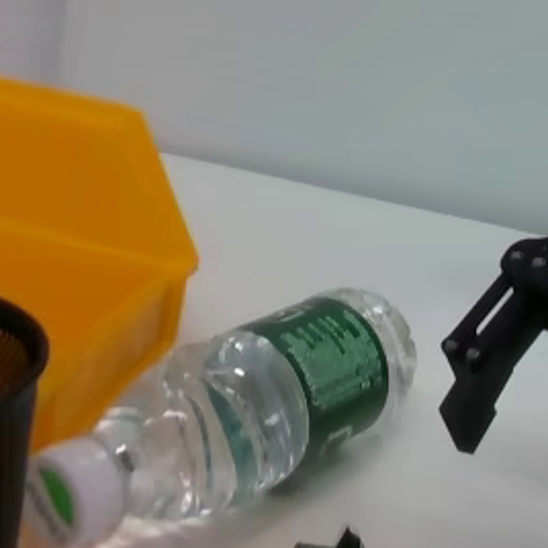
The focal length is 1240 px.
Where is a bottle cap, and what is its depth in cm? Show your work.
Pixel: (76, 479)
Endpoints: (75, 440), (75, 544)
Size in pixels = 544 - 440 = 104 px
True size: about 3.2 cm
Distance from the camera = focal length * true size / size in pixels = 1240 * 3.2 / 104 = 38.2 cm
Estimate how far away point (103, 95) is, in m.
0.874
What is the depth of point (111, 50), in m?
0.867
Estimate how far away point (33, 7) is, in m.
0.831
